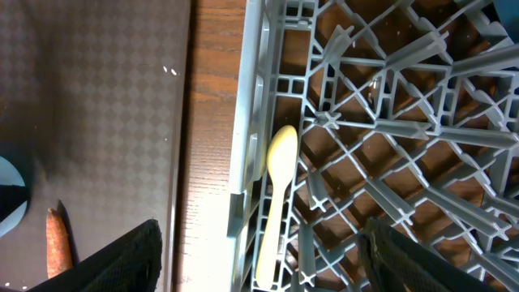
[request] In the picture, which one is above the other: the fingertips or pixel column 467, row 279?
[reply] The fingertips appear above pixel column 467, row 279 in the picture.
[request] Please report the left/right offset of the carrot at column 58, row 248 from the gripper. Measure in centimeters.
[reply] Probably 22.6 cm to the left.
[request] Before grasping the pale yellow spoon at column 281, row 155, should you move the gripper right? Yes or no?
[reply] Yes
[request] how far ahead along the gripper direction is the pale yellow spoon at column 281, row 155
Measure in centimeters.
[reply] Still 12.4 cm.
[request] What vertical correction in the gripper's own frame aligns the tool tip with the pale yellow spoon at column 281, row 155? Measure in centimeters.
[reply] The gripper should go 2.8 cm down.
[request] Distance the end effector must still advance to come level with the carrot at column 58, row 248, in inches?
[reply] Something like 5.8 in.
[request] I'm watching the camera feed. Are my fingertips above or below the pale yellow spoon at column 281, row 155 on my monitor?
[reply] The fingertips appear below the pale yellow spoon at column 281, row 155 in the image.
